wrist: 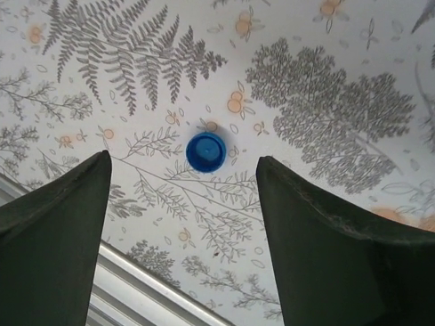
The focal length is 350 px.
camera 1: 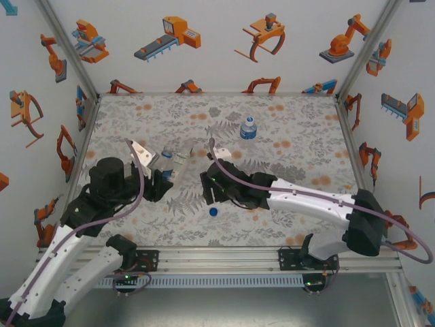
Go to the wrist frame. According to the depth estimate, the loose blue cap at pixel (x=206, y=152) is 28.0 cm from the camera.
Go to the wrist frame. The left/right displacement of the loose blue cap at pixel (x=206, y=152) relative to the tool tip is 1.6 cm to the right.
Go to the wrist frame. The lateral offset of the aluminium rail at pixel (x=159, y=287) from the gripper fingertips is 2.3 cm to the left.
